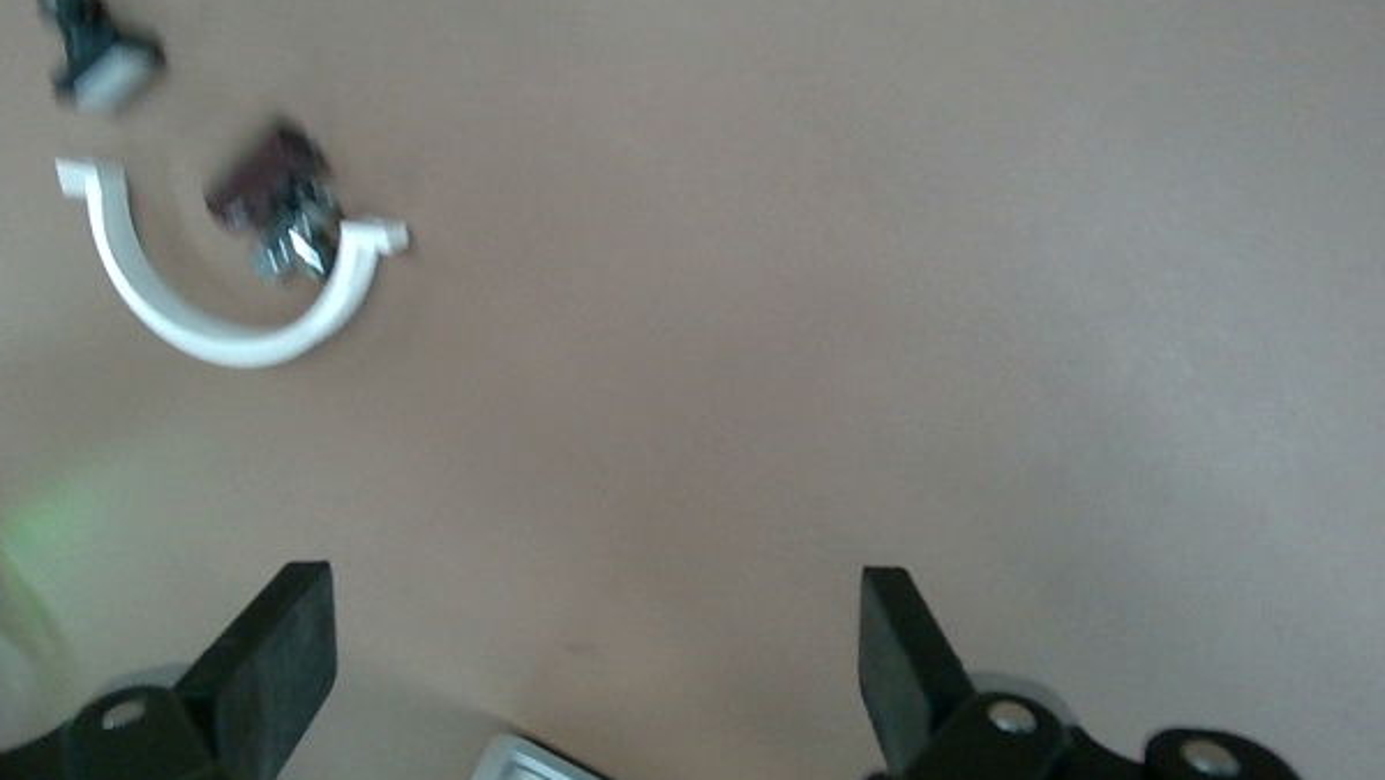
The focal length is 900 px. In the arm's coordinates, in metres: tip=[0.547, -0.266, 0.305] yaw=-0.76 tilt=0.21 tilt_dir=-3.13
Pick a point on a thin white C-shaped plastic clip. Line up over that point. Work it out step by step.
Thin white C-shaped plastic clip: pixel (208, 319)
Spot straight below the gripper: (723, 259)
Offset right in the picture ~ -0.300 m
Offset up in the picture ~ -0.040 m
Picture right, in the arm's axes = (cos(yaw), sin(yaw)) = (cos(-0.76), sin(-0.76)) = (0.725, -0.689)
Picture up, in the arm's axes = (-sin(yaw), cos(yaw)) = (0.689, 0.725)
Move = offset right * picture right + offset up * picture up = -0.300 * (0.725, -0.689) + (-0.040) * (0.689, 0.725) = (-0.245, 0.178) m
Target = tip + move = (0.547, -0.266) + (-0.245, 0.178) = (0.302, -0.088) m
Distance to move = sqrt((-0.245)**2 + 0.178**2) = 0.303 m
Already lined up (within 0.02 m)? 0.303 >= 0.02, so no
